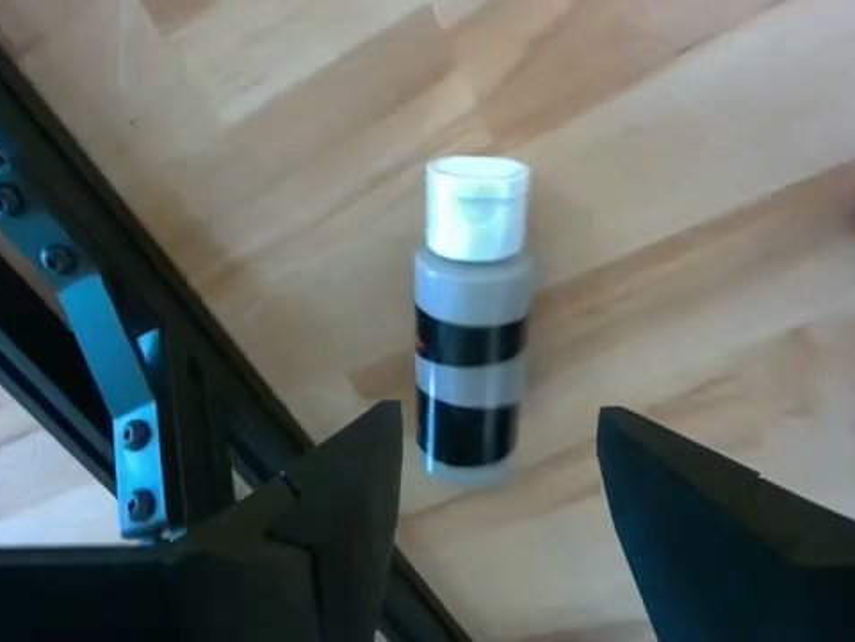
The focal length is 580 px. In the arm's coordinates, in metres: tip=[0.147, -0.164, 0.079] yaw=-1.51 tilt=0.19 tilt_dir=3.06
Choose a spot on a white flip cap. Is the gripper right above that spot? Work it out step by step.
White flip cap: pixel (476, 186)
Where the gripper would land: (493, 311)
Offset right in the image: about -0.004 m
Offset up in the image: about 0.031 m
Image right, in the arm's axes = (cos(yaw), sin(yaw)) = (cos(-1.51), sin(-1.51)) = (0.061, -0.998)
Image up, in the arm's axes = (-sin(yaw), cos(yaw)) = (0.998, 0.061)
Move = offset right * image right + offset up * image up = -0.004 * (0.061, -0.998) + 0.031 * (0.998, 0.061) = (0.031, 0.006) m
Target = tip + move = (0.147, -0.164) + (0.031, 0.006) = (0.178, -0.158) m
Length of the move = sqrt(0.031^2 + 0.006^2) = 0.032 m
Lined up (within 0.02 m)? 0.032 >= 0.02, so no
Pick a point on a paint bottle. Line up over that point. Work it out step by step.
Paint bottle: pixel (472, 259)
Where the gripper would land: (493, 311)
Offset right in the image: about -0.005 m
Offset up in the image: about 0.012 m
Image right, in the arm's axes = (cos(yaw), sin(yaw)) = (cos(-1.51), sin(-1.51)) = (0.061, -0.998)
Image up, in the arm's axes = (-sin(yaw), cos(yaw)) = (0.998, 0.061)
Move = offset right * image right + offset up * image up = -0.005 * (0.061, -0.998) + 0.012 * (0.998, 0.061) = (0.012, 0.006) m
Target = tip + move = (0.147, -0.164) + (0.012, 0.006) = (0.159, -0.158) m
Length of the move = sqrt(0.012^2 + 0.006^2) = 0.013 m
Lined up before the move (within 0.02 m)? 0.013 < 0.02, so yes
